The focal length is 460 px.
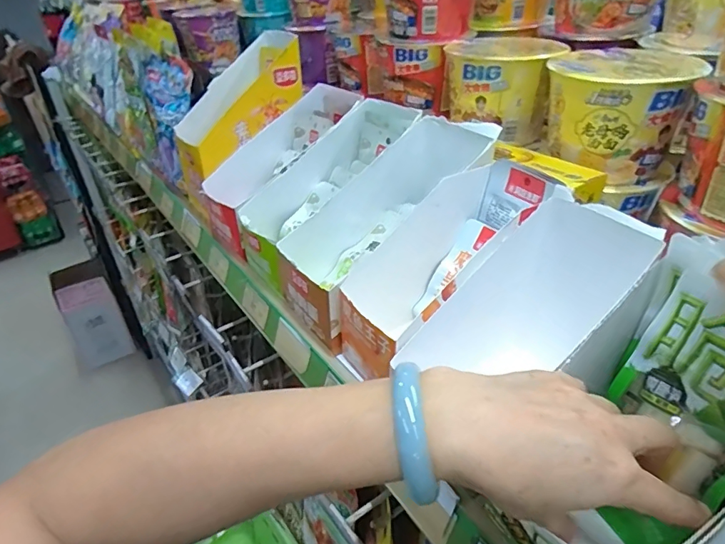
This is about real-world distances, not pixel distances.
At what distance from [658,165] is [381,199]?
0.29 metres

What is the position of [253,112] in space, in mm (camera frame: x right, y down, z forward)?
(-141, -207, 600)

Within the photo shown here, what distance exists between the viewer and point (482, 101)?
561 millimetres

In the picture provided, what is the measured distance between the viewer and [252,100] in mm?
592

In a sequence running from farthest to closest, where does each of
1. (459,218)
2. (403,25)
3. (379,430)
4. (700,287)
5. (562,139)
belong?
(403,25), (562,139), (459,218), (700,287), (379,430)

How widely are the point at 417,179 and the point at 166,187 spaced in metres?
0.46

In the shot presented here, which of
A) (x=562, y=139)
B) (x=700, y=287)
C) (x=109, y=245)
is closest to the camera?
(x=700, y=287)

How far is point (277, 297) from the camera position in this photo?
494 mm

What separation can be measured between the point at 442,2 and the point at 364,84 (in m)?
0.22

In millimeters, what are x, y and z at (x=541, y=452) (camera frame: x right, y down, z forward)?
(80, 81, 208)

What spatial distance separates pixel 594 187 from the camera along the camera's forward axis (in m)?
0.45

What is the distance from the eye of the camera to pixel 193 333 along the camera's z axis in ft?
3.64

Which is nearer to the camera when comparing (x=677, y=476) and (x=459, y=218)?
(x=677, y=476)

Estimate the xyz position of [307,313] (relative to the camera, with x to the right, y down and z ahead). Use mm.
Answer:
(-53, 40, 445)

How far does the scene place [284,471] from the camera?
21.8 cm

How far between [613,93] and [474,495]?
0.38 metres

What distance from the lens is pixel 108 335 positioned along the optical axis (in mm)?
2096

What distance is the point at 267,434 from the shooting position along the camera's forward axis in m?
0.22

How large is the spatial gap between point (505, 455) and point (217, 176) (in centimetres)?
51.6

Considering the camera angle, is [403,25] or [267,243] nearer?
[267,243]

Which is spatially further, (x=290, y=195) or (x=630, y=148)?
(x=290, y=195)

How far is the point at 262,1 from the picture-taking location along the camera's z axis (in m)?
1.03

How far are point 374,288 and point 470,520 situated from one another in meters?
0.20
